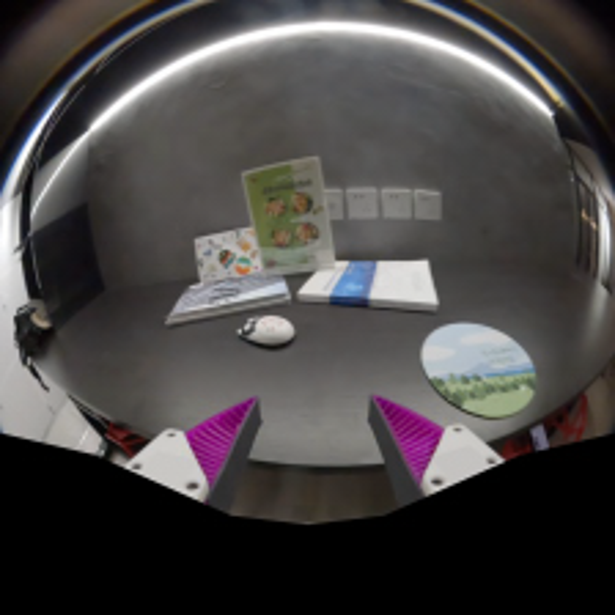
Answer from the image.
What's the depth of the grey table at x=303, y=385 in this frame? A rough figure will do. 0.31 metres
Determine whether the small white mouse at x=267, y=330 is positioned at a distance of less than 0.7 metres from the camera. Return a boolean. true
which is deeper the upright illustrated card at x=286, y=201 or the round mouse mat at x=481, y=366 the upright illustrated card
please estimate depth for the blue-and-white book at x=369, y=284
A rough figure will do. 0.53 metres
Is the open booklet at x=226, y=292 in excess of 1 metre from the lens? Return a boolean. false
